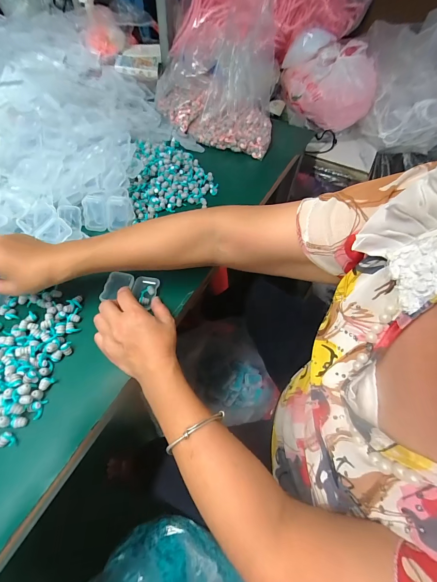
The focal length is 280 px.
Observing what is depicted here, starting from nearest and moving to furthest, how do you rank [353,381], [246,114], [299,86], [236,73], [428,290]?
[428,290] → [353,381] → [236,73] → [246,114] → [299,86]

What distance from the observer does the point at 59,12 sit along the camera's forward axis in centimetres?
83.0

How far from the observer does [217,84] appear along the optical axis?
2.029 ft

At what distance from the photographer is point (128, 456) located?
88.4cm

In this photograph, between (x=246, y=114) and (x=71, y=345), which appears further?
(x=246, y=114)

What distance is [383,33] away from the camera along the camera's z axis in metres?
0.752

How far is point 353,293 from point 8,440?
1.279ft

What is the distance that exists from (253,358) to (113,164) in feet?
2.076

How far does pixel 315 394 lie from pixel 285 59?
3.035 ft

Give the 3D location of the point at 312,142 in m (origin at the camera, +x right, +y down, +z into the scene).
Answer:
(0.289, -0.457, 0.848)

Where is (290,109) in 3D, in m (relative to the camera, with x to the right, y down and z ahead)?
(0.212, -0.530, 0.809)

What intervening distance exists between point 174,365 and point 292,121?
80.6cm

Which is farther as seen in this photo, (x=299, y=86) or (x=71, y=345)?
(x=299, y=86)

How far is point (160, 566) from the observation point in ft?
2.098

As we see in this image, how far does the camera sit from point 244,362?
0.842m

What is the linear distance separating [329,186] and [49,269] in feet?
2.672

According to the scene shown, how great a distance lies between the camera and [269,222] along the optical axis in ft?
1.019

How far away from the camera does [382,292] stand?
9.49 inches

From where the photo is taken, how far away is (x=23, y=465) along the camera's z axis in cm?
29.2

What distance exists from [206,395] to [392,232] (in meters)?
0.679

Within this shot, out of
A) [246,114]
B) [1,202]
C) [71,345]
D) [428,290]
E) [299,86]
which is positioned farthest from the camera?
[299,86]

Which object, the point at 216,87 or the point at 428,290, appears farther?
the point at 216,87

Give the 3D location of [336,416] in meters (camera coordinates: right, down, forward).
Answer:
(0.110, 0.117, 0.257)
